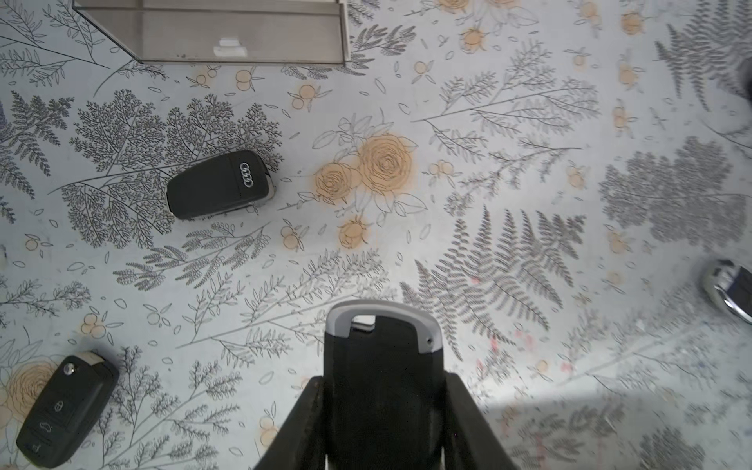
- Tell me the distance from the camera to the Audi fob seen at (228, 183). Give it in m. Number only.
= 0.175
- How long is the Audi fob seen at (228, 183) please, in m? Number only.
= 0.068
